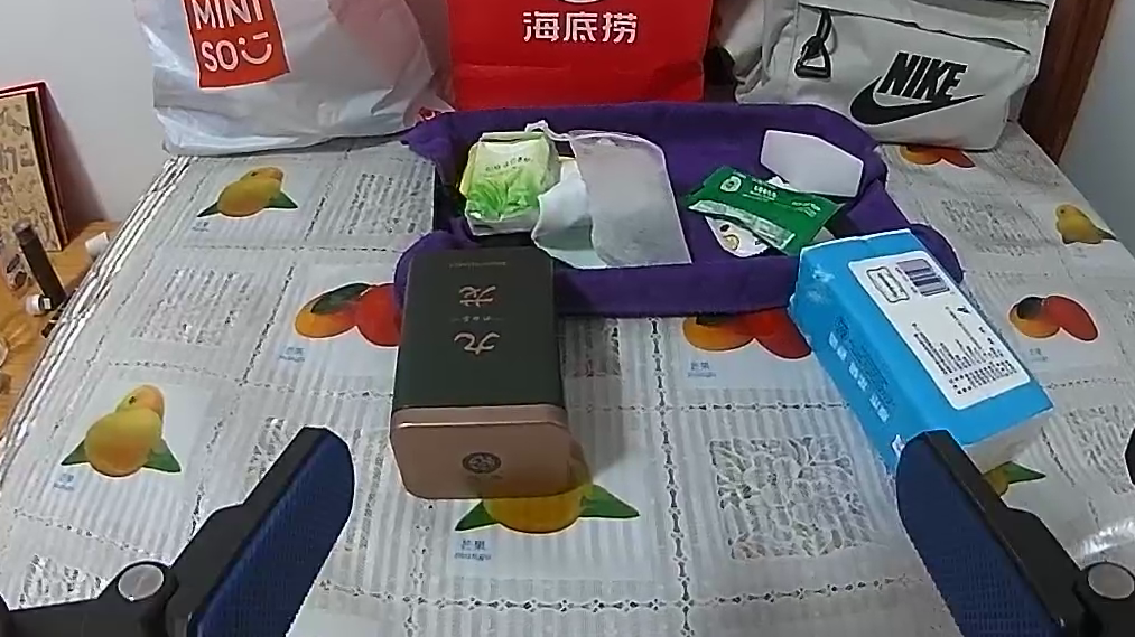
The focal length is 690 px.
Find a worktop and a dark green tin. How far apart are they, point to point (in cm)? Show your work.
Worktop: pixel (547, 584), depth: about 28.5 cm
Dark green tin: pixel (483, 368), depth: about 30.8 cm
Offset in the image plane: about 10.2 cm
Depth offset = 30.8 - 28.5 = 2.3 cm
Distance = sqrt(offset in the image plane^2 + depth offset^2) = sqrt(10.2^2 + 2.3^2) = 10.5 cm
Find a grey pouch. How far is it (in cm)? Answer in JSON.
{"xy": [895, 49], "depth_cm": 57.8}
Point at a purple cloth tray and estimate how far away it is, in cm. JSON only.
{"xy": [638, 288], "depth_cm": 40.8}
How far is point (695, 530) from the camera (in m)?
0.315
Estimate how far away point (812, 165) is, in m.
0.509
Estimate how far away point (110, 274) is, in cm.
40.9
